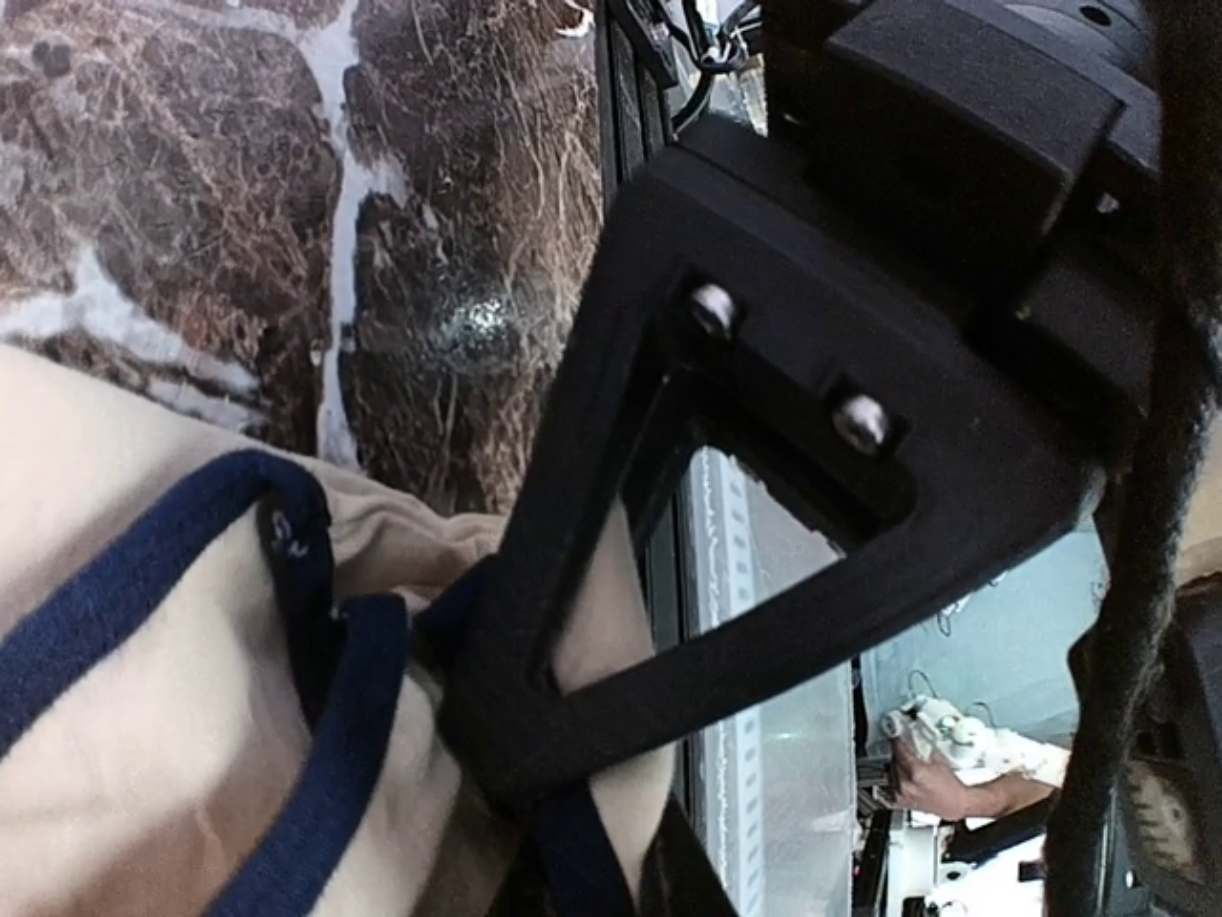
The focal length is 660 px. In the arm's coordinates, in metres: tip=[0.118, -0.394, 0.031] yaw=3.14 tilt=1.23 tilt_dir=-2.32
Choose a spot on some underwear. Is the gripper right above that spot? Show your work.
Underwear: at (172, 765)
Going straight down, the gripper lands at: (486, 795)
Error right in the image ≈ -0.062 m
Error up in the image ≈ 0.008 m
Image right, in the arm's axes = (cos(yaw), sin(yaw)) = (cos(3.14), sin(3.14)) = (-1.000, 0.002)
Image up, in the arm's axes = (-sin(yaw), cos(yaw)) = (-0.002, -1.000)
Move = error right × image right + error up × image up = -0.062 × (-1.000, 0.002) + 0.008 × (-0.002, -1.000) = (0.062, -0.008) m
New position = tip + move = (0.118, -0.394) + (0.062, -0.008) = (0.180, -0.402) m
Length of the move = √(0.062² + (-0.008)²) = 0.063 m
Lined up (within 0.02 m)? 0.063 ≥ 0.02, so no
